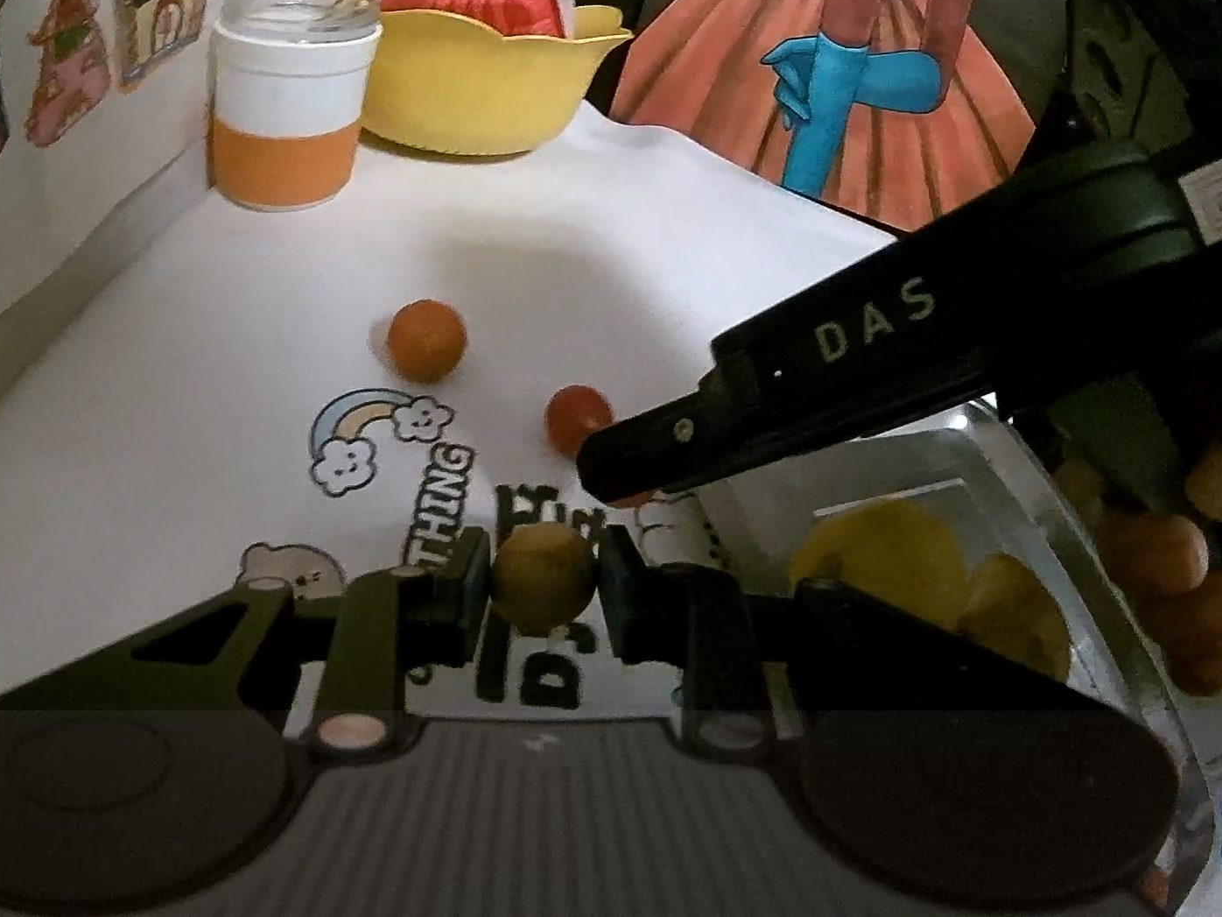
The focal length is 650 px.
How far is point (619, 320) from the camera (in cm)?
30.5
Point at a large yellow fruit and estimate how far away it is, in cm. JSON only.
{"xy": [888, 551], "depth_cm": 16.0}
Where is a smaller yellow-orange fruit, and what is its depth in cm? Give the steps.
Location: (427, 337)
Endpoints: (411, 304), (443, 377)
Span in the image = √((443 - 411)² + (377 - 304)²) = 80 px
Real span ≈ 2.9 cm
Distance from the camera = focal length · real span / span in the image = 650 · 2.9 / 80 = 23.6 cm
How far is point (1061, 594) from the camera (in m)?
0.22
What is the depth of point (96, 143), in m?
0.19
